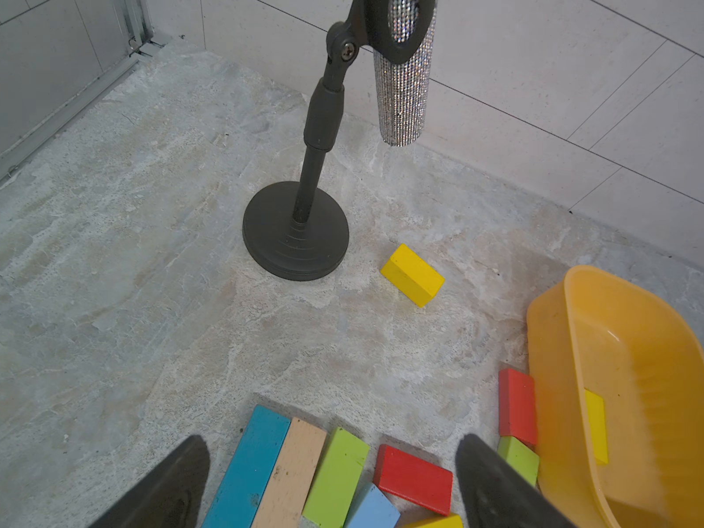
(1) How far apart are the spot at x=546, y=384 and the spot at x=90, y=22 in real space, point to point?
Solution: 636 mm
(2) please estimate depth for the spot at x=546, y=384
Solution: 281 mm
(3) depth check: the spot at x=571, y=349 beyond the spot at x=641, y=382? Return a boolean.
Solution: false
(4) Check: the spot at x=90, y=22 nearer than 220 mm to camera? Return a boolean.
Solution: false
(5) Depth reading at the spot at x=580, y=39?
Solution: 348 mm
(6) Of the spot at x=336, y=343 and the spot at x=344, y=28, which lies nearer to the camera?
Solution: the spot at x=344, y=28
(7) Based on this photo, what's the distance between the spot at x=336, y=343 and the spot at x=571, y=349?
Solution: 205 mm
